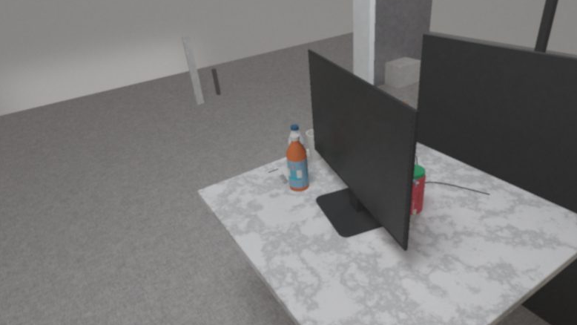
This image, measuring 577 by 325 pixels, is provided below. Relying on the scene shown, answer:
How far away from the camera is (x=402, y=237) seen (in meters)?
0.904

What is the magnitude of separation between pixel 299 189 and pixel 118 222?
1.722 meters

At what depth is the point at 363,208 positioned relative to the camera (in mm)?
1169

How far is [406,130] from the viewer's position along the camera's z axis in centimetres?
77.7

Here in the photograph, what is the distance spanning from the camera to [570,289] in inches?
58.26

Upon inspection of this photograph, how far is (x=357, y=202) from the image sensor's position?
115.1 cm

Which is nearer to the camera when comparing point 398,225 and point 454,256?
point 398,225

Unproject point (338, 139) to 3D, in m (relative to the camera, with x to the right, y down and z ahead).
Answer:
(0.151, -0.068, 1.148)

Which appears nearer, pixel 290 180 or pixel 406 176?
pixel 406 176

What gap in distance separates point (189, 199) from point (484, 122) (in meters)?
1.936

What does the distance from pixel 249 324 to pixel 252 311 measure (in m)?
0.073

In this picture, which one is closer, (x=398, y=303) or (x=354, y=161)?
(x=398, y=303)

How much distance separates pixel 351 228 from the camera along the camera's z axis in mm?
1107

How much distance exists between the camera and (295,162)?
4.118 ft

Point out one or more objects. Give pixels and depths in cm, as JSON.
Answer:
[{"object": "monitor", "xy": [363, 150], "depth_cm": 99.6}, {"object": "bottle", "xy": [297, 165], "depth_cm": 126.1}]

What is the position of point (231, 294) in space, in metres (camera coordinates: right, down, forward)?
(-0.284, 0.666, 1.925)

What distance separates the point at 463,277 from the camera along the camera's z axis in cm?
92.8

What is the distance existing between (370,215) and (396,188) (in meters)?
0.294
